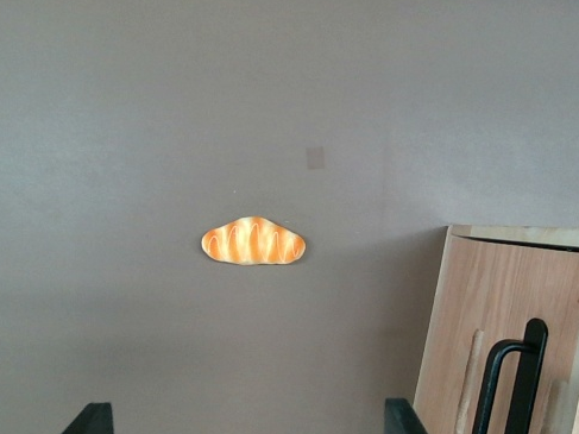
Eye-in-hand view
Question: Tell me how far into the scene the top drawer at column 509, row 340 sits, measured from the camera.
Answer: 36.9 cm

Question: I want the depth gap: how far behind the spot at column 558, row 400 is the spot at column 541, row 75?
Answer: 30.5 cm

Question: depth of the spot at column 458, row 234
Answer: 58.7 cm

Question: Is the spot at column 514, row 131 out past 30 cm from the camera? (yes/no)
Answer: yes

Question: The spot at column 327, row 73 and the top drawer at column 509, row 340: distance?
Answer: 41.1 cm

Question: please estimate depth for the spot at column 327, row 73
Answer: 62.9 cm

